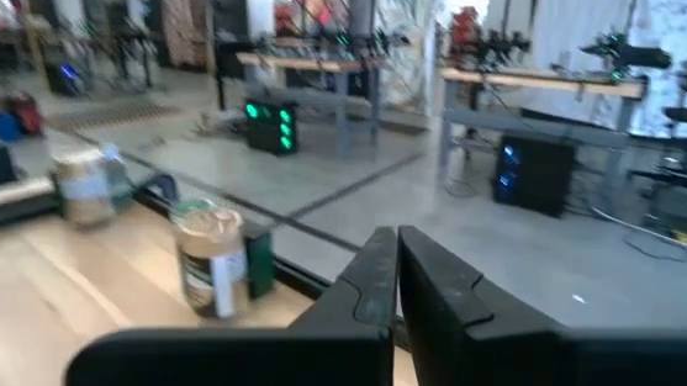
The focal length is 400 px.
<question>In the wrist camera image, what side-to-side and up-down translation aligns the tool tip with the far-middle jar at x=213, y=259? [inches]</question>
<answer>left by 6 inches, then down by 6 inches</answer>
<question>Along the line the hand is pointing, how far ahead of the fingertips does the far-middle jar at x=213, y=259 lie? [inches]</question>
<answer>9 inches</answer>
